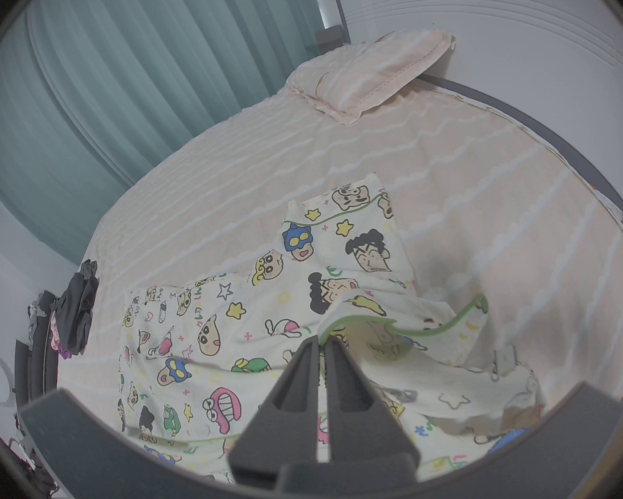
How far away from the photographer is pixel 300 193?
0.960ft

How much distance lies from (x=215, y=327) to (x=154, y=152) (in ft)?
4.867

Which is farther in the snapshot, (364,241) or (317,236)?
(317,236)

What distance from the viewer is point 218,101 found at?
93.7 centimetres

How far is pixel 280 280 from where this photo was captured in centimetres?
21.6

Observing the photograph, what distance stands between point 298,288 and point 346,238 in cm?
7.9

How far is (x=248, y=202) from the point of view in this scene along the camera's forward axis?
1.075 feet

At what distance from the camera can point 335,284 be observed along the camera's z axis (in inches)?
7.53

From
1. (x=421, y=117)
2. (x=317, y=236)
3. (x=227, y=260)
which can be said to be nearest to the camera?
(x=317, y=236)

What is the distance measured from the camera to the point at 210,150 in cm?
59.4

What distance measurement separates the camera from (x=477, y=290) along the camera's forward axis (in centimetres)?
14.7

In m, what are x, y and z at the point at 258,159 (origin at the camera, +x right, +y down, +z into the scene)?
(-0.126, -0.208, 0.406)

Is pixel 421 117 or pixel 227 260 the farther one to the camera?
pixel 421 117

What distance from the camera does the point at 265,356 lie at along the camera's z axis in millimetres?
180

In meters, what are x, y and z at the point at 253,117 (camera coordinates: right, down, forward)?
(-0.240, -0.532, 0.644)

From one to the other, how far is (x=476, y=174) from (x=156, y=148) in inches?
65.02

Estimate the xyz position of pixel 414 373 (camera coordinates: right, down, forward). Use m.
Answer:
(0.076, 0.093, 0.115)

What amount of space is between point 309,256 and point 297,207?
0.076 metres

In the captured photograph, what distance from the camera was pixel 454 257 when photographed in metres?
0.172

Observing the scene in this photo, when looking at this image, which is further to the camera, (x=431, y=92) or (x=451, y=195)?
(x=431, y=92)

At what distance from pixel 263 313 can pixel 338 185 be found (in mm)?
204

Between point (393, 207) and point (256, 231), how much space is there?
7.90 inches

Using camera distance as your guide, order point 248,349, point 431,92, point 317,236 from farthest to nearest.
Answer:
point 431,92, point 317,236, point 248,349
